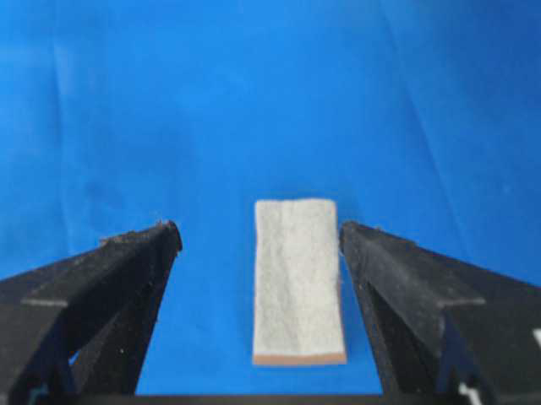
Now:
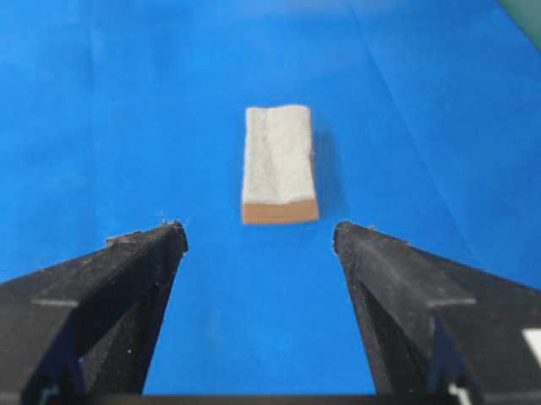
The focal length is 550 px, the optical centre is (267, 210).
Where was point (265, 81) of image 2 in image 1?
[277, 139]
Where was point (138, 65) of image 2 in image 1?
[117, 106]
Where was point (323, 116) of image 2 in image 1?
[350, 199]
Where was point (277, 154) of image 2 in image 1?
[296, 279]
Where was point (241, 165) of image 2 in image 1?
[250, 274]
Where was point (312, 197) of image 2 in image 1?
[341, 353]
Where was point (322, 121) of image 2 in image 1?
[349, 208]
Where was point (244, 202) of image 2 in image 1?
[257, 356]
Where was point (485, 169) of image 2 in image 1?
out of view
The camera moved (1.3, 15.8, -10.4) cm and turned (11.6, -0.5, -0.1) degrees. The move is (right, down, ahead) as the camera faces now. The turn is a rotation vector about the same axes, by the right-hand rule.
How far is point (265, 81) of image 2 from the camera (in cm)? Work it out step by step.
Same point in image 1: (277, 139)
Lens distortion: small
Without the rotation = (277, 139) rotated by (-11.6, 0.5, 0.1) degrees = (282, 251)
Shift in y = 251 - 81 = 170 px
Pixels from centre = 251 - 210 = 41 px
Depth = (focal length * move down - pixels from centre * move ahead) / shift = (550 * 15.8 - 41 * (-10.4)) / 170 = (8690 - (-426.4)) / 170 = 9116.4 / 170 = 53.6 cm
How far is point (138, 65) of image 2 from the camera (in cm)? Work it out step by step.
Same point in image 1: (117, 106)
Lens distortion: small
Without the rotation = (117, 106) rotated by (-11.6, 0.5, 0.1) degrees = (125, 218)
Shift in y = 218 - 65 = 153 px
Pixels from centre = 218 - 210 = 8 px
Depth = (focal length * move down - pixels from centre * move ahead) / shift = (550 * 15.8 - 8 * (-10.4)) / 153 = (8690 - (-83.2)) / 153 = 8773.2 / 153 = 57.3 cm
